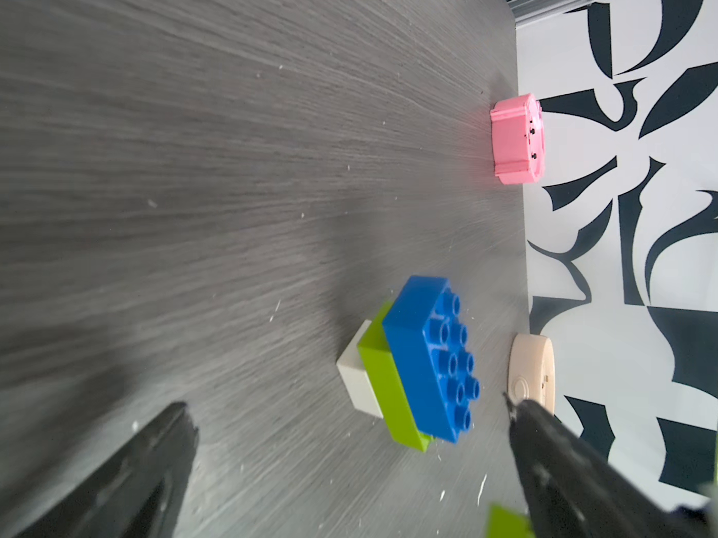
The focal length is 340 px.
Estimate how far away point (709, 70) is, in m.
0.48
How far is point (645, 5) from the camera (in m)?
0.51
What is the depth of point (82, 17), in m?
0.09
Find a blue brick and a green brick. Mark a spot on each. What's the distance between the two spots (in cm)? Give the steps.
Blue brick: at (424, 327), depth ≈ 13.4 cm
Green brick: at (373, 346), depth ≈ 15.3 cm
Gap across the image ≈ 2.3 cm
Depth gap = 15.3 - 13.4 = 1.9 cm
Total distance = √(gap across the image² + depth gap²) = √(2.3² + 1.9²) = 3.0 cm
